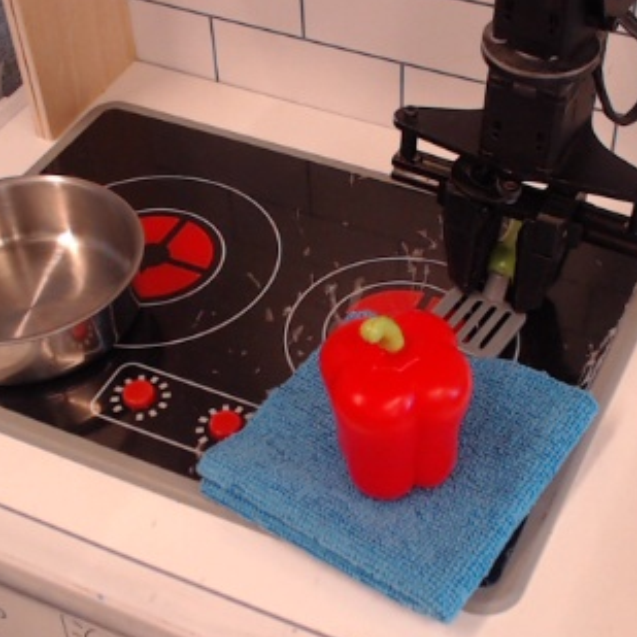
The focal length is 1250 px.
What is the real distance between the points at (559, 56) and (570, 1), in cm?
2.0
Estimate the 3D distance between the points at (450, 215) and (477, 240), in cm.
1.6
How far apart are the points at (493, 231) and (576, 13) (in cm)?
11.6
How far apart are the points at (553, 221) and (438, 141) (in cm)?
5.2
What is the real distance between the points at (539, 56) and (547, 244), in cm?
7.4
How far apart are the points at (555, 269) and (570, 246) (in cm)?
1.0
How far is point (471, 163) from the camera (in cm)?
46.6
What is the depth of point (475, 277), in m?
0.496
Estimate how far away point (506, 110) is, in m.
0.433
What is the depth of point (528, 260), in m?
0.468
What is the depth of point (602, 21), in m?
0.404
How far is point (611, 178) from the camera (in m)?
0.444
